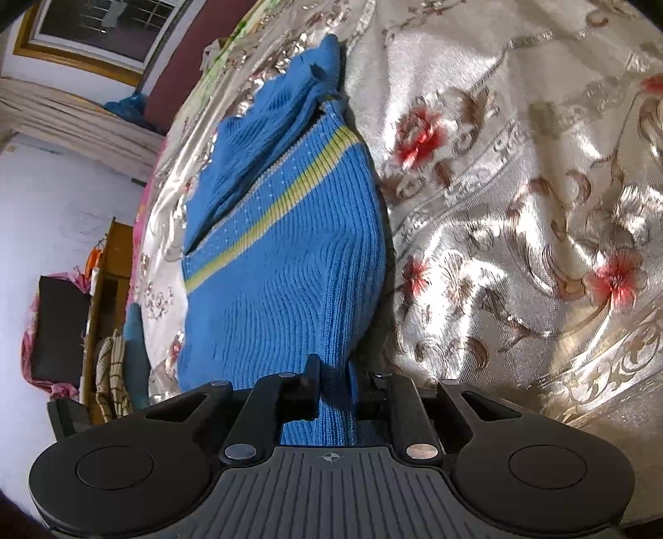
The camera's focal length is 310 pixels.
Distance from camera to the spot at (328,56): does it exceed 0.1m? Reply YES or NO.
YES
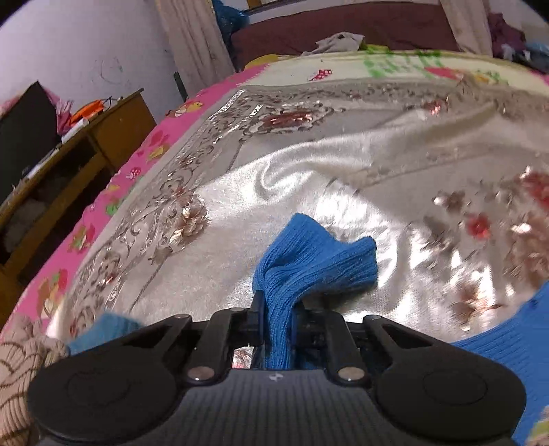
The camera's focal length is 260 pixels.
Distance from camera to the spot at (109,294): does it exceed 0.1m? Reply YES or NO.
YES
